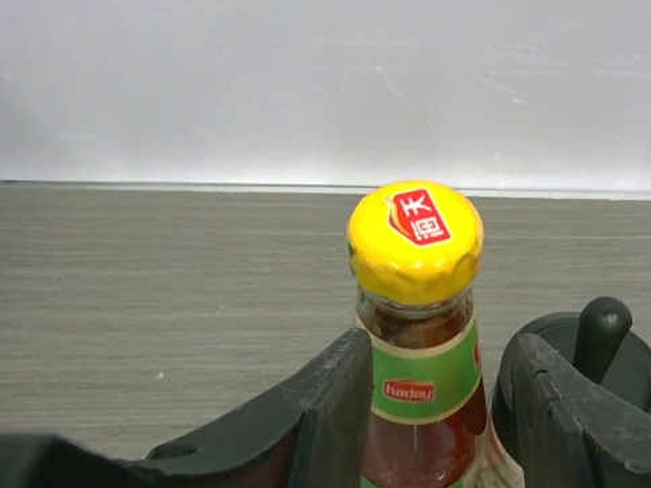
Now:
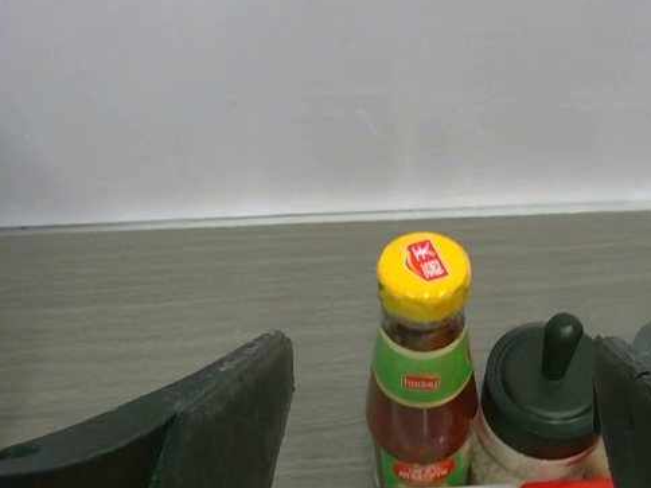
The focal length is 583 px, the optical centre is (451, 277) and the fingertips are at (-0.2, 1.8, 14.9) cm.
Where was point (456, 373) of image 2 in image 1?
[459, 378]
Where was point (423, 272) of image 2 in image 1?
[414, 233]
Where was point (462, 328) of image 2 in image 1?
[468, 318]
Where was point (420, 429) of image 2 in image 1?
[409, 452]
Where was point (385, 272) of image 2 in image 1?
[359, 230]
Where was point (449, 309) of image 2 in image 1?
[450, 288]
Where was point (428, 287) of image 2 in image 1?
[420, 253]
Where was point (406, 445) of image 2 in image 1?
[391, 473]
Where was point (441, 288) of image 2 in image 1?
[439, 255]
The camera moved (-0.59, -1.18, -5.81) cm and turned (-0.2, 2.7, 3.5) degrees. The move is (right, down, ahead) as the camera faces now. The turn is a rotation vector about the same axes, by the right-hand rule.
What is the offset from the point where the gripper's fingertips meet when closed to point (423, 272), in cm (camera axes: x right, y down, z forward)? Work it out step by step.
Same point in image 1: (414, 233)
Lens distortion: small
Without the rotation = (414, 233) rotated by (0.2, -2.7, -3.5) degrees = (384, 234)
Shift in x = 384 - 423 = -39 px
Pixels from centre = 384 - 451 = -67 px
Depth = (focal length · move right - pixels from centre · move ahead) / shift = (583 · (-0.59) - (-67) · (-5.81)) / (-39) = (-343.97 - 389.27) / (-39) = -733.24 / (-39) = 18.8 cm
Right of the camera = (x - centre x) · depth / focal length = (423 - 451) · 18.8 / 583 = -0.9 cm
Down from the camera = (y - centre y) · depth / focal length = (272 - 277) · 18.8 / 583 = -0.2 cm
From the fingertips = (right, down, depth) - fingertips = (-0.9, -0.2, 18.8) - (-0.2, 1.8, 14.9) = (-0.7, -2.0, 3.9) cm
Between the fingers? no
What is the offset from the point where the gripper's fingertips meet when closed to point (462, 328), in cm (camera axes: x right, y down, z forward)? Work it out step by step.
Same point in image 1: (468, 318)
Lens distortion: small
Without the rotation = (468, 318) rotated by (0.2, -2.7, -3.5) degrees = (443, 316)
Shift in x = 443 - 462 = -19 px
Pixels from centre = 443 - 451 = -8 px
Depth = (focal length · move right - pixels from centre · move ahead) / shift = (583 · (-0.59) - (-8) · (-5.81)) / (-19) = (-343.97 - 46.48) / (-19) = -390.45 / (-19) = 20.6 cm
Right of the camera = (x - centre x) · depth / focal length = (462 - 451) · 20.6 / 583 = 0.4 cm
Down from the camera = (y - centre y) · depth / focal length = (328 - 277) · 20.6 / 583 = 1.8 cm
From the fingertips = (right, down, depth) - fingertips = (0.4, 1.8, 20.6) - (-0.2, 1.8, 14.9) = (0.6, 0.0, 5.7) cm
Between the fingers? no
